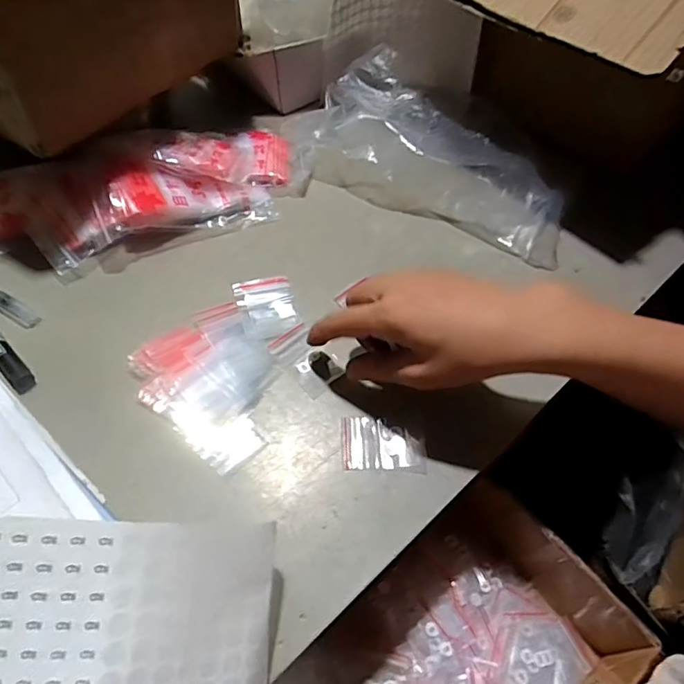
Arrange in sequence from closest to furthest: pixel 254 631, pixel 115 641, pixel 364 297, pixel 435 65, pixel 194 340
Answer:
pixel 115 641, pixel 254 631, pixel 364 297, pixel 194 340, pixel 435 65

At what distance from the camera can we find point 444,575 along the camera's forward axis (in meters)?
0.427

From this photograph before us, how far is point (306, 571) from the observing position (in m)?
0.330

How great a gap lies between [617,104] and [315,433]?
413mm

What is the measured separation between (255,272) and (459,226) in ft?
0.656

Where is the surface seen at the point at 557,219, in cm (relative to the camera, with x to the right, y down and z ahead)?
(20.8, -11.8, 50.3)

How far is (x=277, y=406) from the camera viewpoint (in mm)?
390

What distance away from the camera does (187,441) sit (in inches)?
14.49

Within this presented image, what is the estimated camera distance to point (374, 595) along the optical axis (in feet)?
1.389

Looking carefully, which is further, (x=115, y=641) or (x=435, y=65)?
(x=435, y=65)

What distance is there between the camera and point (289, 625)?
12.29 inches

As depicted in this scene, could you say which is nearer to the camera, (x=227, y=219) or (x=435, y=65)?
(x=227, y=219)

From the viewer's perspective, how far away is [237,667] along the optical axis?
26.9 cm

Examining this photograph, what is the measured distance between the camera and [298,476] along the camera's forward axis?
0.361 meters

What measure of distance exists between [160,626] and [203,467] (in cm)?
12.1

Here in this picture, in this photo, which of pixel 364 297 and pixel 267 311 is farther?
pixel 267 311

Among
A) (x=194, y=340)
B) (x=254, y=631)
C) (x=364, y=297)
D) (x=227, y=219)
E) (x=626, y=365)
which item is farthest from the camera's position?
(x=227, y=219)

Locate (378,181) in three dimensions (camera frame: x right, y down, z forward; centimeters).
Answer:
(3.7, -16.5, 53.3)

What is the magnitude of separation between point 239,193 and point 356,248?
12.4 cm

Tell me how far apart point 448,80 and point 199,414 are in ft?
1.543

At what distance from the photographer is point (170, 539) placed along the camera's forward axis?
25.5cm

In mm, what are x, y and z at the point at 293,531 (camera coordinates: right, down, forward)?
(-31, 124, 340)

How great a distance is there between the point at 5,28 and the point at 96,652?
380 millimetres
